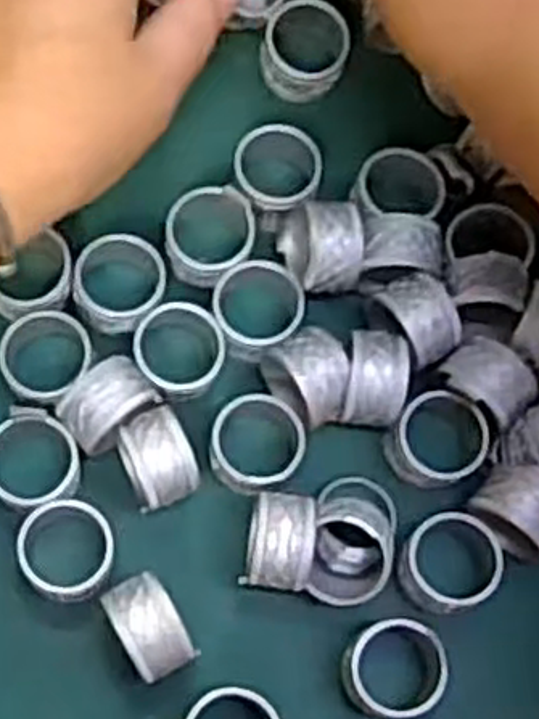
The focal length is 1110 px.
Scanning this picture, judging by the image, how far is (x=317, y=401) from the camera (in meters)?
0.324

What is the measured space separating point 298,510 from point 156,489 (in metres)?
0.040

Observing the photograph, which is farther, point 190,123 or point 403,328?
point 190,123

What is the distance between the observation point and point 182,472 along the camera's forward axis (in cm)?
31.3

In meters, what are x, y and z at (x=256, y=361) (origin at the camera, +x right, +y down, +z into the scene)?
(-0.004, 0.001, 0.343)

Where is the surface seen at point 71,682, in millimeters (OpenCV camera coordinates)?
(-57, 94, 312)

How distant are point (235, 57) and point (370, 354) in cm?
11.9

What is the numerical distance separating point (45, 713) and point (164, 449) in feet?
0.276

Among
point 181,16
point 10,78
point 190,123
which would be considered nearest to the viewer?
point 10,78

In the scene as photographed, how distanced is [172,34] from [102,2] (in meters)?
0.034

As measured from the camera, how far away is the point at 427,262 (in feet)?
1.117

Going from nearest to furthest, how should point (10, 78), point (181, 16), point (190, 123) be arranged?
1. point (10, 78)
2. point (181, 16)
3. point (190, 123)

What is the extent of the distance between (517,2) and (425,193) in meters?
0.084

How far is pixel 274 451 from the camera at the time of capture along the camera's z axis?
0.342 metres

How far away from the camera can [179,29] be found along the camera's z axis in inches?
12.46

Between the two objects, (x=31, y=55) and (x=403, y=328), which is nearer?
(x=31, y=55)

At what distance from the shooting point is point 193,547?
1.077ft

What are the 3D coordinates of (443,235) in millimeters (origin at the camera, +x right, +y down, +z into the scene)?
(52, -37, 349)

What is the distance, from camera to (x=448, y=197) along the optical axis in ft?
1.215

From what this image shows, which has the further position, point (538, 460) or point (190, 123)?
point (190, 123)

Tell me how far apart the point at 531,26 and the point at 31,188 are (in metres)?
0.128

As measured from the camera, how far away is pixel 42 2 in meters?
0.276

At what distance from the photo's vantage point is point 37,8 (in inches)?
10.87
